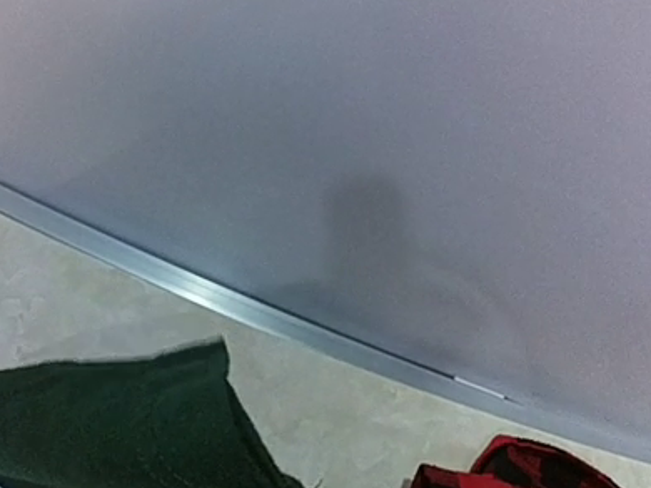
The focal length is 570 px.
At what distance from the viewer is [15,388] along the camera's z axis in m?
0.284

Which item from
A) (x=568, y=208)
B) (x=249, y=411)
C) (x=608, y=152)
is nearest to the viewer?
(x=608, y=152)

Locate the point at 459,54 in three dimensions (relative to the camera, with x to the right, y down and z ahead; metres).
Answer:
(0.053, -0.074, 0.211)

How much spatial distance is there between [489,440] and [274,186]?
0.744ft

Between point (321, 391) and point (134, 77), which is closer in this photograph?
point (134, 77)

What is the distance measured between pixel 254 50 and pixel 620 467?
39.5 cm

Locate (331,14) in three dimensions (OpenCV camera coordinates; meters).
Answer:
(0.003, -0.090, 0.211)

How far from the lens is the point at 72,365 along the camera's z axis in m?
0.303

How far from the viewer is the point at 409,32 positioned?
0.210 meters

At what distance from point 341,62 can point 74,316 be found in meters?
0.224

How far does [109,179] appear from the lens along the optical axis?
325 millimetres

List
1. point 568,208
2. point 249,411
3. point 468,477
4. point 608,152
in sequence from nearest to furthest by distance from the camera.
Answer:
point 608,152
point 568,208
point 468,477
point 249,411

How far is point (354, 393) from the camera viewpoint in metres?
0.357

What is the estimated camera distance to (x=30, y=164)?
33.3cm

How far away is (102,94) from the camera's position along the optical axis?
273 millimetres

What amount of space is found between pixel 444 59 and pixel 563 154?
69mm

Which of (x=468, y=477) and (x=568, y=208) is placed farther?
(x=468, y=477)

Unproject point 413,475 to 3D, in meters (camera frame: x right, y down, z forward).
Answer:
(0.056, 0.145, 0.337)

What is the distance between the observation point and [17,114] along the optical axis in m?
0.301

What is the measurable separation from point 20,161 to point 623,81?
347 millimetres

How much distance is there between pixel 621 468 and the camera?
38.1 cm

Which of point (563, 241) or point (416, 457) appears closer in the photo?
point (563, 241)

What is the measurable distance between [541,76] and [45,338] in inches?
11.84
